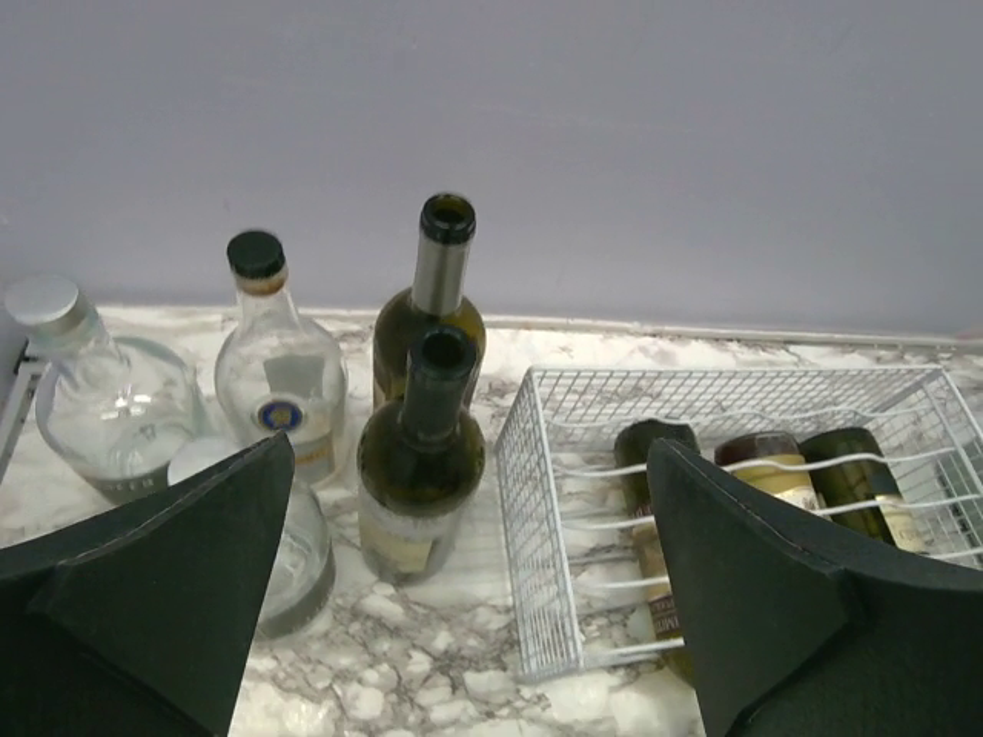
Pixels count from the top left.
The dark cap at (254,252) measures 28 millimeters across.
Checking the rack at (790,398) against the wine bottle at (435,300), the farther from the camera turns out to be the rack.
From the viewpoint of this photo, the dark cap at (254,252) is 315 millimeters away.
